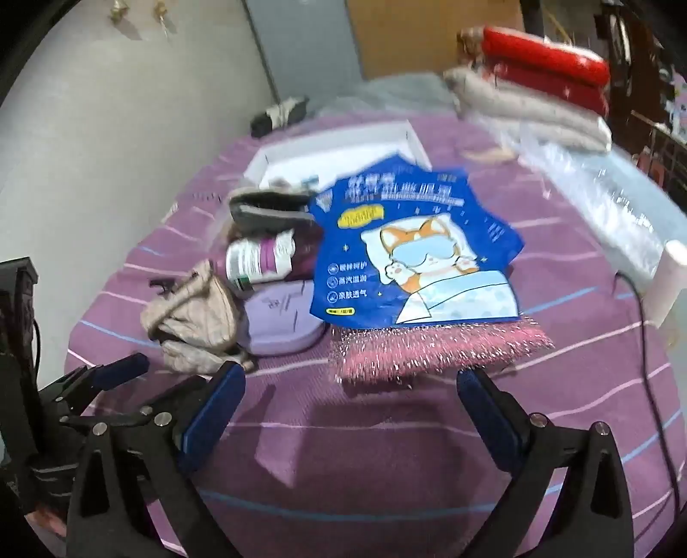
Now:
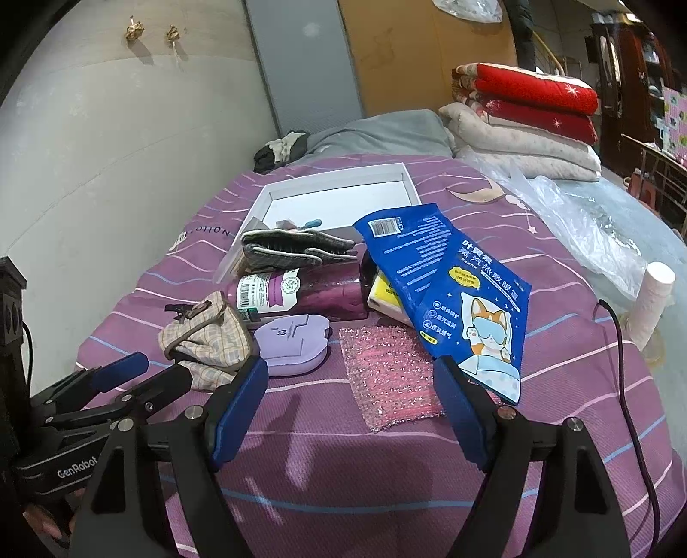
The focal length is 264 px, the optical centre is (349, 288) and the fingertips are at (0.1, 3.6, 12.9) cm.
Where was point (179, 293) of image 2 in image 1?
[168, 265]
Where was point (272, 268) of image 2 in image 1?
[264, 231]
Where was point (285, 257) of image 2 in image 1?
[277, 219]
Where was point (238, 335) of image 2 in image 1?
[224, 311]
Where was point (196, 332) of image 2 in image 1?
[180, 308]
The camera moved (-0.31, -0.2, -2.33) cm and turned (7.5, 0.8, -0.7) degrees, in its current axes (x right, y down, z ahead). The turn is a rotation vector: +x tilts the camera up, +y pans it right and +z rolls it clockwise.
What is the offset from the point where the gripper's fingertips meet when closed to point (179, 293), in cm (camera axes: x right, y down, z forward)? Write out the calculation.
Match in image 1: (168, 265)
Lens distortion: too large to triangulate
Depth by eye ≈ 27.6 cm
Right of the camera ≈ -20.8 cm
Down from the camera ≈ 0.7 cm
From the fingertips = (right, down, depth) - fingertips = (-20.8, 0.7, 27.6) - (0.1, 3.6, 12.9) = (-20.9, -2.9, 14.7) cm
Is that point where the fingertips would close? no
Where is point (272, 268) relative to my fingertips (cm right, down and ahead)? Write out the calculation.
Match in image 1: (264, 231)
Lens distortion: too large to triangulate
Depth by eye ≈ 24.5 cm
Right of the camera ≈ -7.4 cm
Down from the camera ≈ -1.9 cm
From the fingertips = (right, down, depth) - fingertips = (-7.4, -1.9, 24.5) - (0.1, 3.6, 12.9) = (-7.5, -5.5, 11.6) cm
Is that point where the fingertips would close? no
